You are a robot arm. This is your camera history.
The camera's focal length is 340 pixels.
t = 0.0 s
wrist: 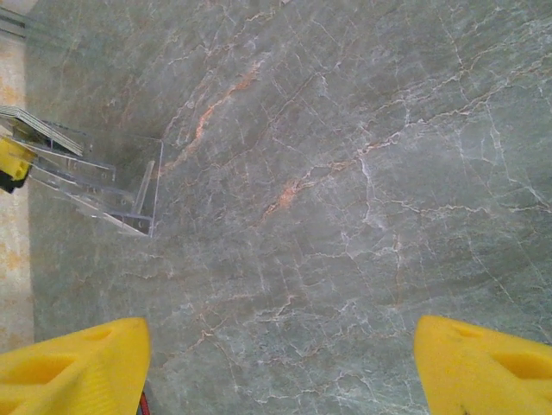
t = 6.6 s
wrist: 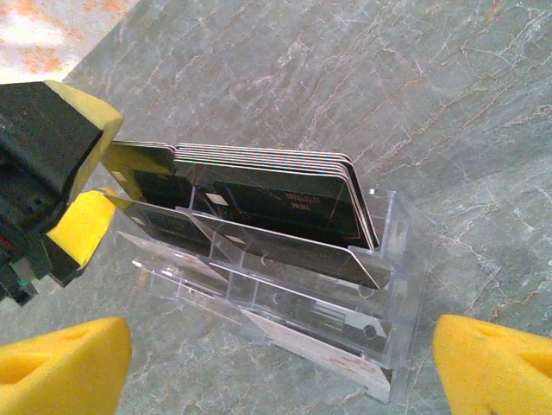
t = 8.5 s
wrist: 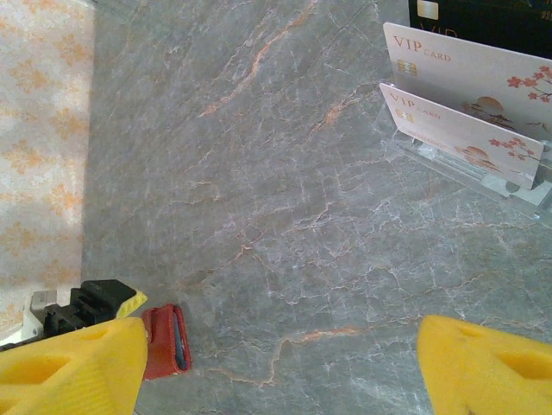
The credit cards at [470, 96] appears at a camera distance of 166 mm.
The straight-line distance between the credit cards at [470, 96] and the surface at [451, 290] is 115 mm.
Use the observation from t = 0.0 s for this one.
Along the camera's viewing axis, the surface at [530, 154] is 157 mm out.
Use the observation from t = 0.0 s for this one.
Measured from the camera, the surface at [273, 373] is 253 mm away.
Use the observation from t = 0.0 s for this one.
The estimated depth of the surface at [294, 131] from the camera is 239 mm.
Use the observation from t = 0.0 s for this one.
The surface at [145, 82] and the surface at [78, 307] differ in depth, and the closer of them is the surface at [145, 82].
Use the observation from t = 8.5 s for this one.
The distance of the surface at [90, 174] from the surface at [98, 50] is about 235 mm.
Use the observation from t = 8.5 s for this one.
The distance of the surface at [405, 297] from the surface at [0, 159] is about 665 mm.
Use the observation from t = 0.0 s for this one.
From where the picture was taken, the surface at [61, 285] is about 494 mm away.
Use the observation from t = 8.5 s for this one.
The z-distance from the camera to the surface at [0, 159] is 564 mm.
